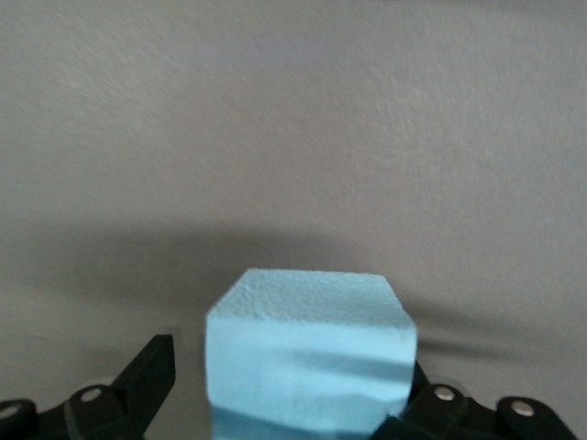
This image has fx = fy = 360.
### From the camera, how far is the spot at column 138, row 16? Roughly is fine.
Depth: 16 cm.

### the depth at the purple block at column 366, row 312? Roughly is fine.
I can't spot any purple block.

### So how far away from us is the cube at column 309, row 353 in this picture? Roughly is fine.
It's about 10 cm away.

